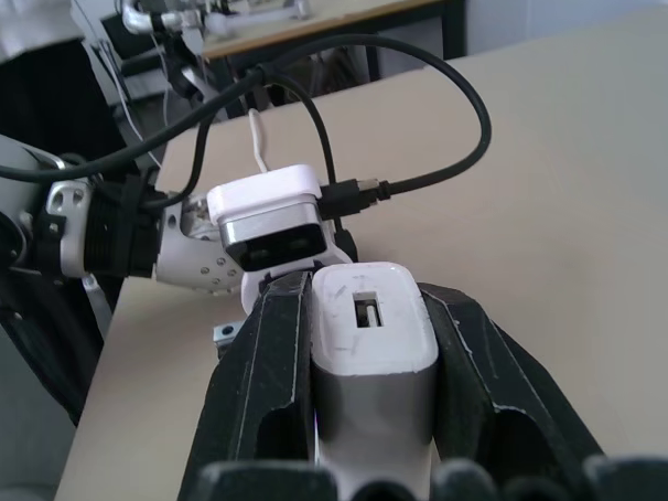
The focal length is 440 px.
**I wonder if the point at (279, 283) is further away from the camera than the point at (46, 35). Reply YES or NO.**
NO

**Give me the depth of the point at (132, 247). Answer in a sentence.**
From the viewpoint of this photo, the point at (132, 247) is 10.2 in away.

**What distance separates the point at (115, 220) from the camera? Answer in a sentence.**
Seen from the camera, the point at (115, 220) lies at a depth of 10.0 in.

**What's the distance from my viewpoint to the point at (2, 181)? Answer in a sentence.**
Measured from the camera, the point at (2, 181) is 8.8 in away.

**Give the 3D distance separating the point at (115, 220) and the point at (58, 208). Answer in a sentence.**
The distance separating the point at (115, 220) and the point at (58, 208) is roughly 1.2 in.

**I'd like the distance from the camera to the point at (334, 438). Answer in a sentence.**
The point at (334, 438) is at a depth of 3.1 in.

